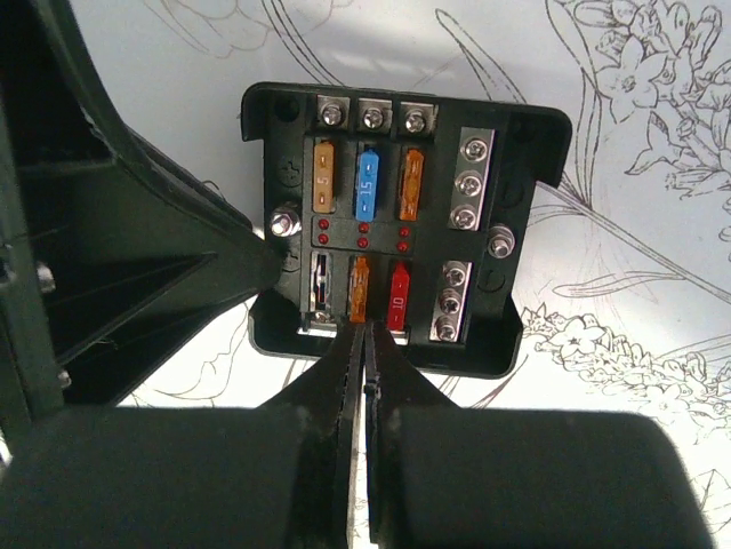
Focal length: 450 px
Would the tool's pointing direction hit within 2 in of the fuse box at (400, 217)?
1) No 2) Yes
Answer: 2)
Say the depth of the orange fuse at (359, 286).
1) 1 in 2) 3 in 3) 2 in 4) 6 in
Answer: 4)
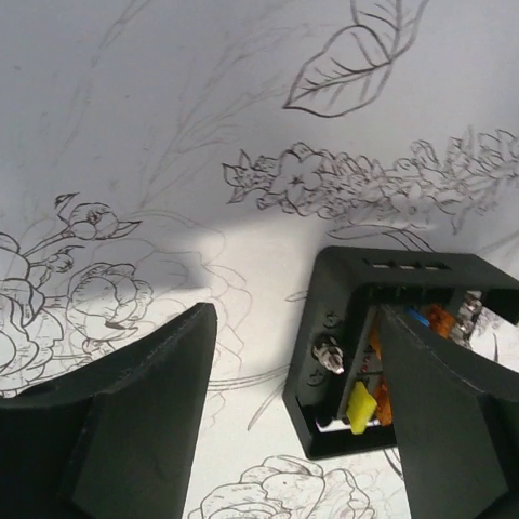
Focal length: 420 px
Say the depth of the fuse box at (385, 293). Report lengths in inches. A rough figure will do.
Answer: 6 in
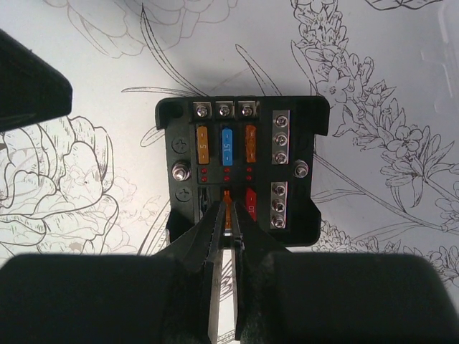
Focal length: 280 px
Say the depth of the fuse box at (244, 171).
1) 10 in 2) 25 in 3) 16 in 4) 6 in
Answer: 4)
